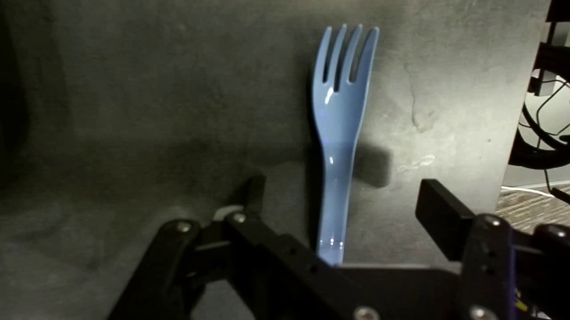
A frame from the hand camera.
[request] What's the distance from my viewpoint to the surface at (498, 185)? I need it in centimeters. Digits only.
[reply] 19.6
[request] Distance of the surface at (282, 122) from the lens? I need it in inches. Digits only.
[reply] 6.0
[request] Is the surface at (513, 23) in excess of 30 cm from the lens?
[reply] no
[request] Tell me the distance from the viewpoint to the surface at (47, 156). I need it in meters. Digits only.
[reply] 0.135
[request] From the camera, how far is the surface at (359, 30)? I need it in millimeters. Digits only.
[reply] 143
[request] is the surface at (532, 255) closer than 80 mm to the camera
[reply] no
